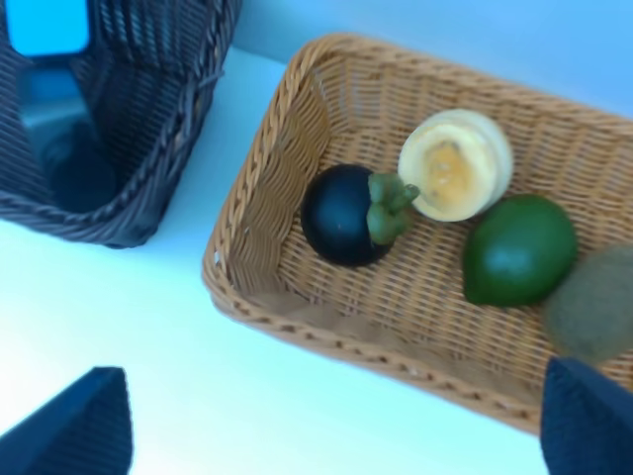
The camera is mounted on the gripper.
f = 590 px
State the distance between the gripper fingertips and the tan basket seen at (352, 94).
32.3 centimeters.
